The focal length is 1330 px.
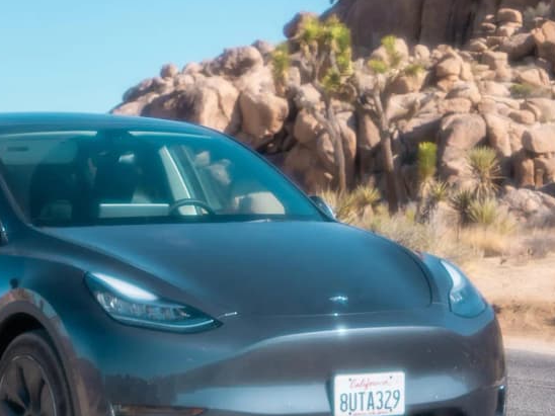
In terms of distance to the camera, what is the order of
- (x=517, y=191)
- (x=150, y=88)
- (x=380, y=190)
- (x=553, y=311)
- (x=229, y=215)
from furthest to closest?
1. (x=150, y=88)
2. (x=380, y=190)
3. (x=517, y=191)
4. (x=553, y=311)
5. (x=229, y=215)

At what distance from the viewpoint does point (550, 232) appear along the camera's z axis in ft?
99.5

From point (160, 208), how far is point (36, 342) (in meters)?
1.22

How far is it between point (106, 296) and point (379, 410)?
109 cm

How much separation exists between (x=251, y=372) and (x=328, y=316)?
384 mm

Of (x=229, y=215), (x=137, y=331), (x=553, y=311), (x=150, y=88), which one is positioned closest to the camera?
(x=137, y=331)

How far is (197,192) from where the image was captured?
6.43m

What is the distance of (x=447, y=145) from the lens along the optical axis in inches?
1857

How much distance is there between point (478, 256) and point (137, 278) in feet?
64.8

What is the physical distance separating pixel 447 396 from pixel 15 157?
2.30 m

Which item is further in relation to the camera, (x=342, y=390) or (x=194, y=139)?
(x=194, y=139)

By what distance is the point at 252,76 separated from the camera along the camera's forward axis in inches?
2296

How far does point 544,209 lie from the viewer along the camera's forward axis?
37960 mm

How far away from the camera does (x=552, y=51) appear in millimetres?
64477

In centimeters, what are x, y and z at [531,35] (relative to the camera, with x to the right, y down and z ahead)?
(1235, -839, 6553)

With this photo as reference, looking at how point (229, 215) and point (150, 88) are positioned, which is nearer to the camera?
point (229, 215)

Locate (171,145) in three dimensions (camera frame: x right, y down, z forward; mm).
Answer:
(-525, -311, 6584)

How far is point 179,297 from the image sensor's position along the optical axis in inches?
193

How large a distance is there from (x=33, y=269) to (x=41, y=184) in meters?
0.82

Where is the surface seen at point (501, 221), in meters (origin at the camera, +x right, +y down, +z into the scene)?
(5.06, 0.30, 30.34)

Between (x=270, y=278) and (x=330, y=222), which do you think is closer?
(x=270, y=278)

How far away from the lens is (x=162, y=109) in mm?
59450

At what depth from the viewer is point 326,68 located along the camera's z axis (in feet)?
181
